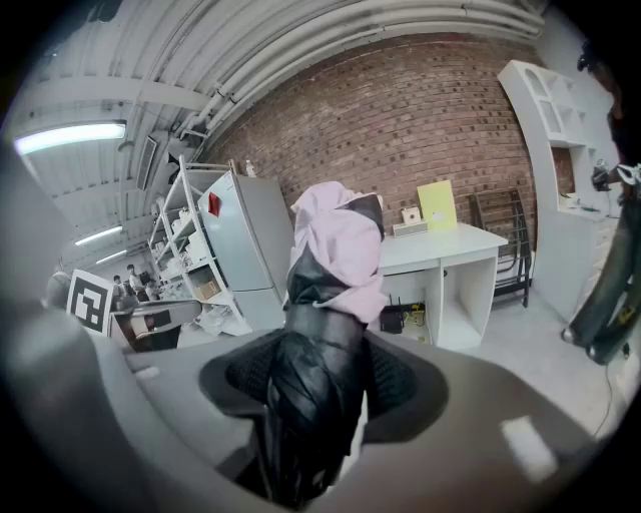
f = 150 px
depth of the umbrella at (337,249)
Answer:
0.100 m.
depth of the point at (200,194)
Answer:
1.093 m.
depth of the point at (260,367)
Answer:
0.079 m.
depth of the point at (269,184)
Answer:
1.190 m.
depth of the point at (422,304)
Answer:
1.173 m.
